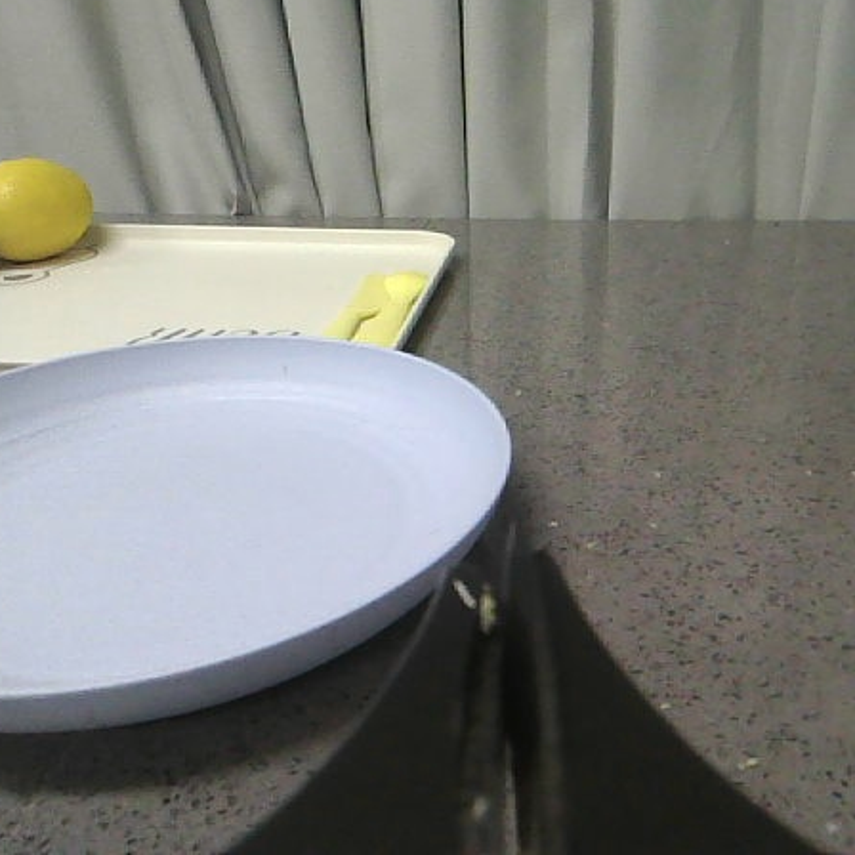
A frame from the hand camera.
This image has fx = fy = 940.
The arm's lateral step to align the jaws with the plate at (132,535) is 12.2 cm left.
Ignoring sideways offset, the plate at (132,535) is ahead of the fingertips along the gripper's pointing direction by 17.7 cm.
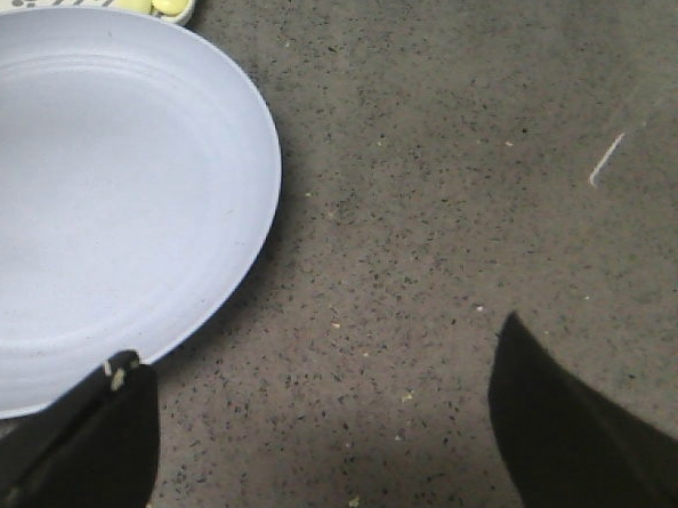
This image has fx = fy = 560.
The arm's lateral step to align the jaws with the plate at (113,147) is 10.9 cm left.
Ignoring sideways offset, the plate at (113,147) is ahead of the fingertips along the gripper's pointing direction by 19.9 cm.
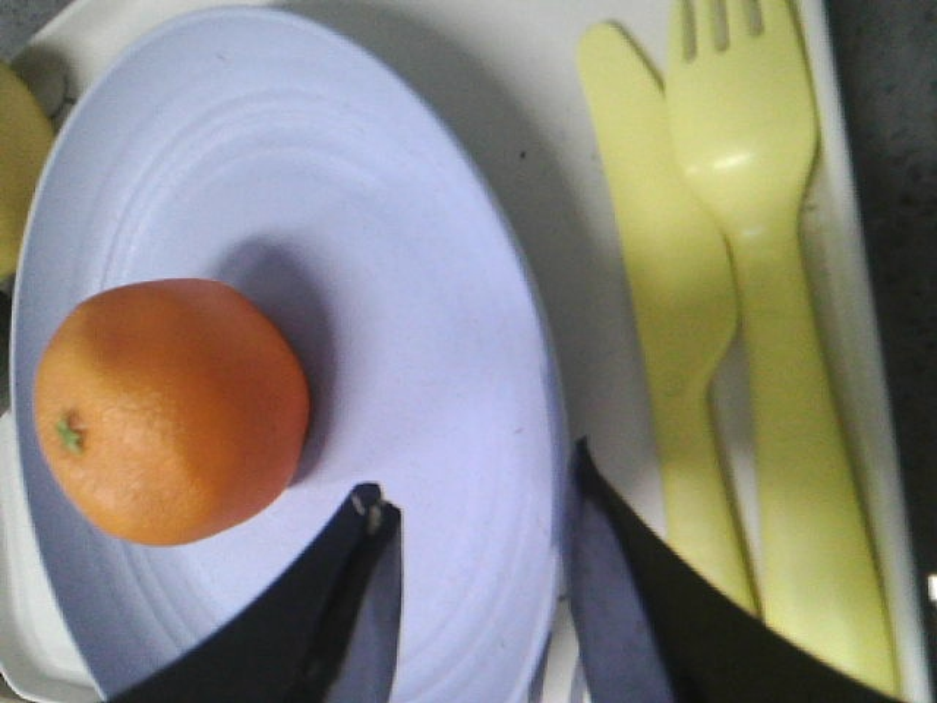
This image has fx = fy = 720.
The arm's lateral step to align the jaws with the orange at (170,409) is 7.0 cm left.
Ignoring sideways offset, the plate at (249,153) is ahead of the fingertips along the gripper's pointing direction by 12.1 cm.
